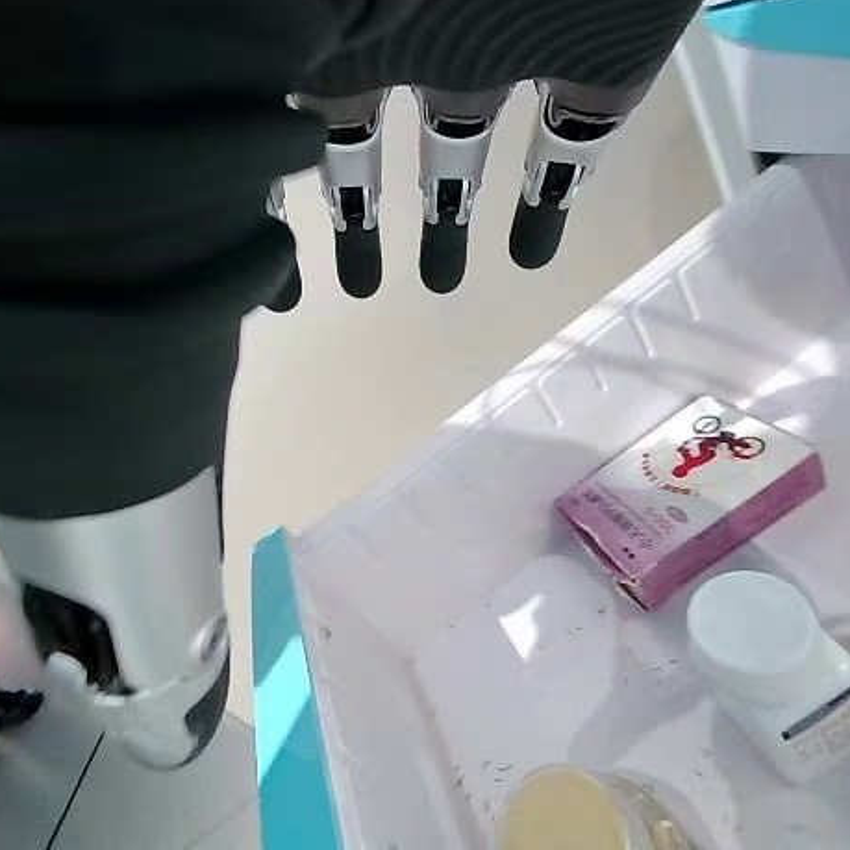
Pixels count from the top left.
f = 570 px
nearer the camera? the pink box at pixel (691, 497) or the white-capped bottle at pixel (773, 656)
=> white-capped bottle
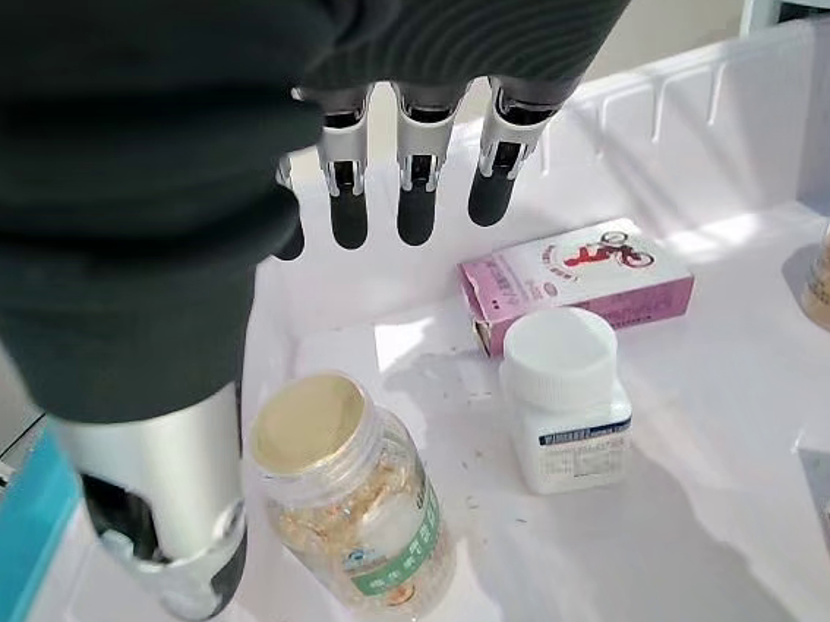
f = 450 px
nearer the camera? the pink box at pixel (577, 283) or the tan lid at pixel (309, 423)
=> tan lid
